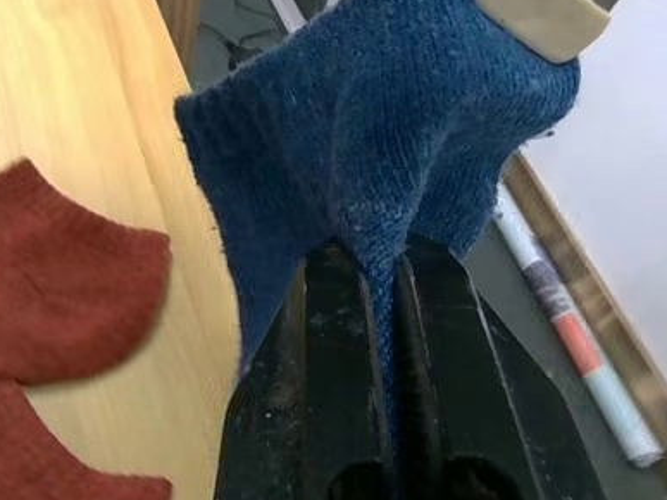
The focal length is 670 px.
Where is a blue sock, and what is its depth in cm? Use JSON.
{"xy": [369, 131], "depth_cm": 9.1}
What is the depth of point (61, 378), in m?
0.235
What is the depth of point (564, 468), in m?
0.061
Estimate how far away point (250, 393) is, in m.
0.068
